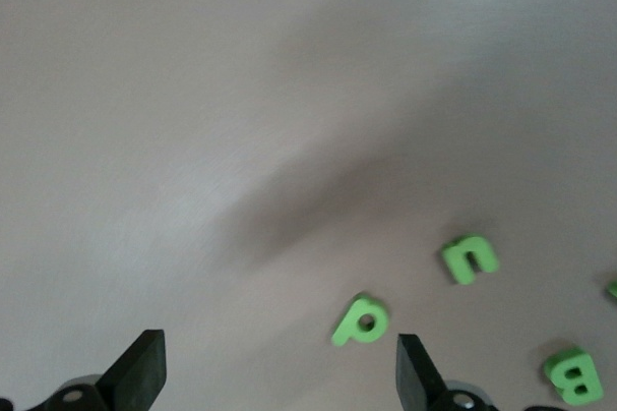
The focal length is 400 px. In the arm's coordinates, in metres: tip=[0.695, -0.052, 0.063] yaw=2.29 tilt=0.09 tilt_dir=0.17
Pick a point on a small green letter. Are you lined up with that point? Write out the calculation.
Small green letter: at (570, 369)
Going straight down, the gripper lands at: (293, 290)
Gap right in the image ≈ 0.165 m
Gap up in the image ≈ -0.053 m
Image right, in the arm's axes = (cos(yaw), sin(yaw)) = (cos(2.29), sin(2.29)) = (-0.659, 0.752)
Image up, in the arm's axes = (-sin(yaw), cos(yaw)) = (-0.752, -0.659)
Move = gap right × image right + gap up × image up = 0.165 × (-0.659, 0.752) + (-0.053) × (-0.752, -0.659) = (-0.069, 0.159) m
New position = tip + move = (0.695, -0.052) + (-0.069, 0.159) = (0.626, 0.107) m
Length of the move = √((-0.069)² + 0.159²) = 0.173 m
Lined up (within 0.02 m)? 0.173 ≥ 0.02, so no
